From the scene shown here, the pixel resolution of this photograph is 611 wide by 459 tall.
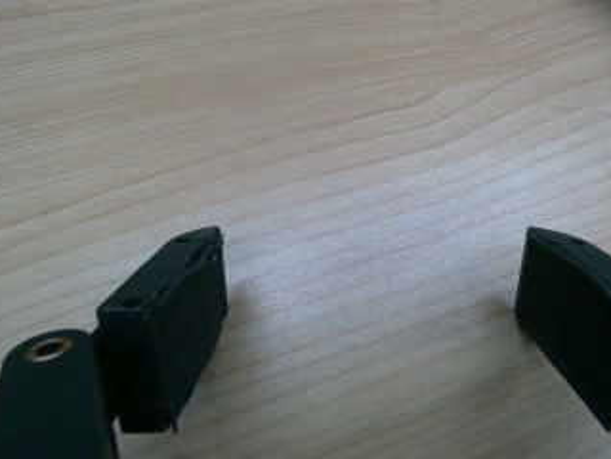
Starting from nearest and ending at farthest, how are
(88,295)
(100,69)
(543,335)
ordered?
(543,335)
(88,295)
(100,69)

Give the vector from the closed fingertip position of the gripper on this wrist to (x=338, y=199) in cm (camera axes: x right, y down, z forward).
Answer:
(-0.7, -1.6, 0.6)

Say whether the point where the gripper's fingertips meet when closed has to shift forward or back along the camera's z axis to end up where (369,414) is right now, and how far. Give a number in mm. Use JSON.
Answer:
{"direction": "back", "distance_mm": 22}

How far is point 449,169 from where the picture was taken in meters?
0.122

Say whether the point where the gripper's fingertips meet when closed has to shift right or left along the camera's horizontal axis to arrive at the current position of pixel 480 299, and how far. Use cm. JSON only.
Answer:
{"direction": "right", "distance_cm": 2.8}

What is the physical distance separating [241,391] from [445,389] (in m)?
0.047

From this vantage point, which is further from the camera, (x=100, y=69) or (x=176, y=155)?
(x=100, y=69)

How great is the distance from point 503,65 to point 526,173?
0.047 m

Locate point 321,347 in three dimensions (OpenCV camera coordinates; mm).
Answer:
(4, 28, 99)

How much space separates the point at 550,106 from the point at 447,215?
0.192ft

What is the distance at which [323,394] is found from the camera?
94 millimetres

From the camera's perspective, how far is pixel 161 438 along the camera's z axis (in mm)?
92

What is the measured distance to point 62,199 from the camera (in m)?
0.124

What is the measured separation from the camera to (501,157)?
4.85 inches

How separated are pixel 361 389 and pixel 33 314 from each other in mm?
83

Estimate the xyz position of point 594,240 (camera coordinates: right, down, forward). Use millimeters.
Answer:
(79, 3, 108)

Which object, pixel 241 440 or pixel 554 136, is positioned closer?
pixel 241 440

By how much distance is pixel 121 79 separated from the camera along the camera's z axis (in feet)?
0.487

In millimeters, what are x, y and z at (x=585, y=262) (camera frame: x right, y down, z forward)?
(48, 6, 68)

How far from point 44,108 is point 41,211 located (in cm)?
4.3

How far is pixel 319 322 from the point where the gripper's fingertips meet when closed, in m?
0.023

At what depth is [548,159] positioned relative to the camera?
122mm

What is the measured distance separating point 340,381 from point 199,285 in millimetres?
41

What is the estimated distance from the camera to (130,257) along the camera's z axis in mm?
114

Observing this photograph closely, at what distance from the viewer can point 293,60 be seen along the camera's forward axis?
0.149 meters

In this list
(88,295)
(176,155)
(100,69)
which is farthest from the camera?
(100,69)
